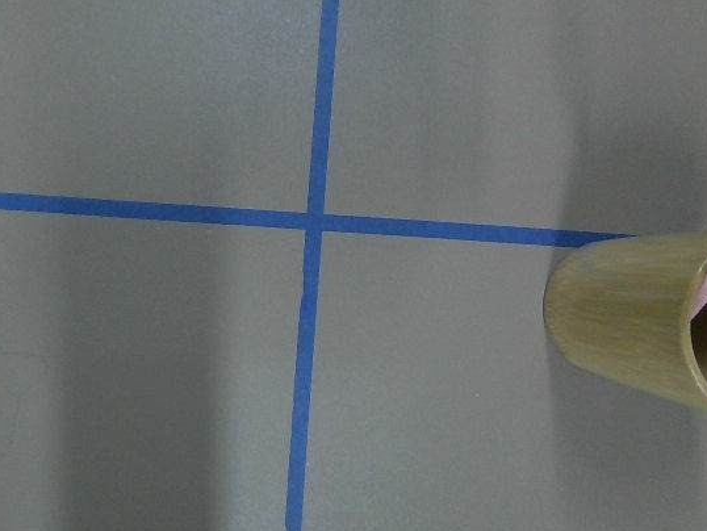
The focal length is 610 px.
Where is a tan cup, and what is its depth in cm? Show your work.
Pixel: (619, 299)
Endpoints: (633, 238), (633, 385)
Span in pixels = 385 - 238 = 147 px
Real span ≈ 7.4 cm
Distance = focal length × real span / span in pixels = 610 × 7.4 / 147 = 30.7 cm
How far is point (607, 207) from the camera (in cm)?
36.3
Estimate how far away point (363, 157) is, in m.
0.36
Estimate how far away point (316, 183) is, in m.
0.36
